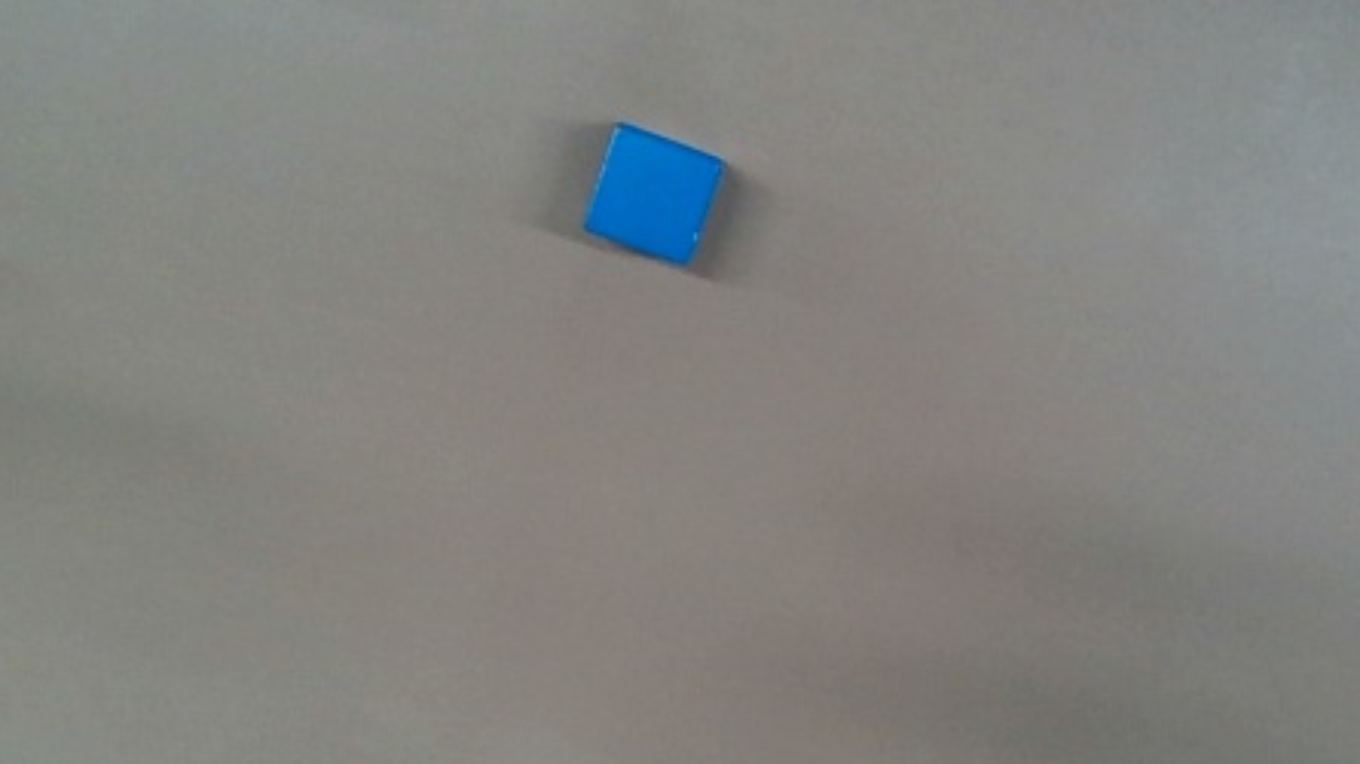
the blue cube at column 655, row 181 observed depth - 0.52 metres
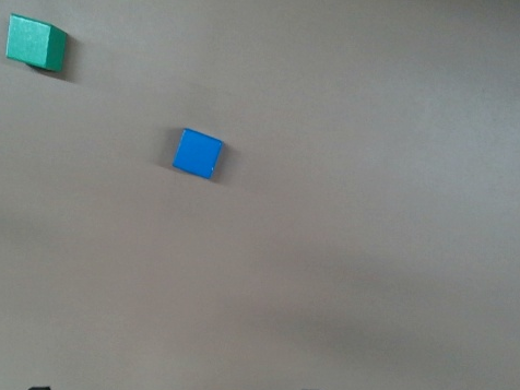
the green cube at column 35, row 42 observed depth - 0.49 metres
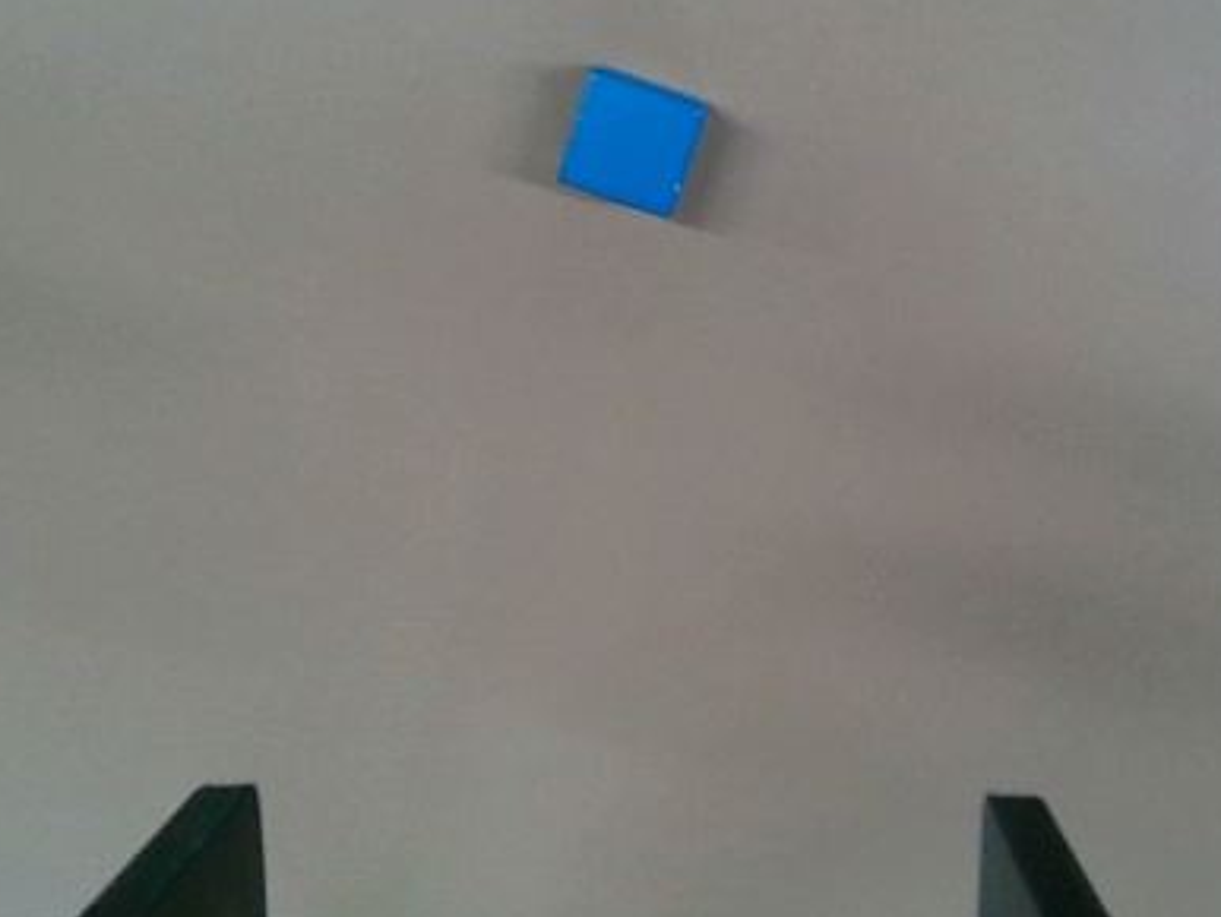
the blue cube at column 634, row 137 observed depth - 0.51 metres
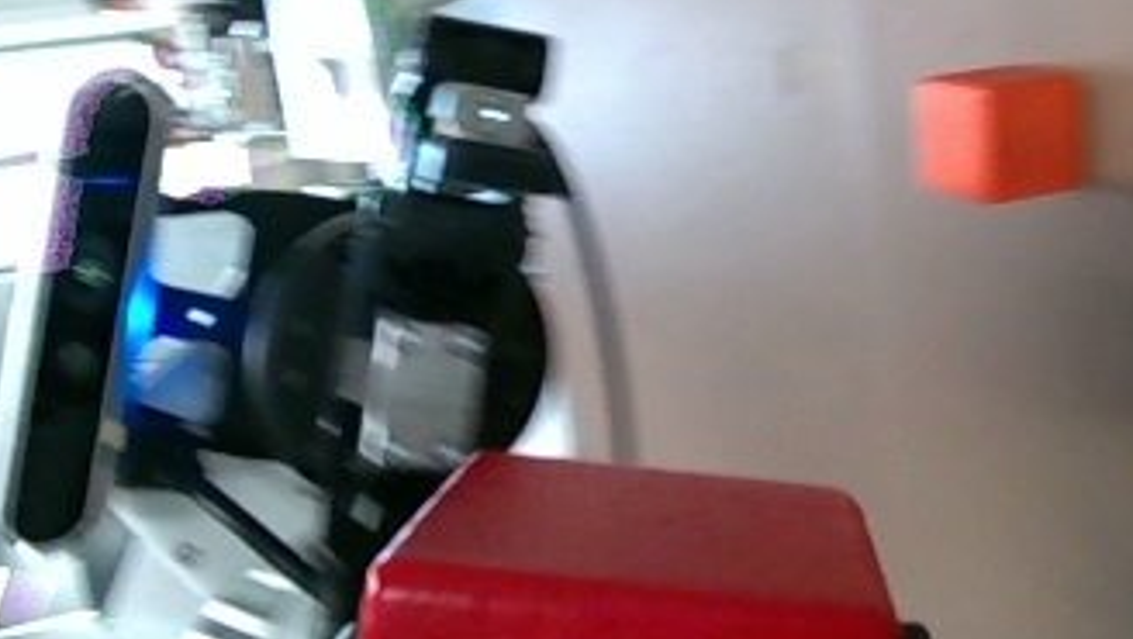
the orange cube at column 1003, row 136 observed depth - 0.54 metres
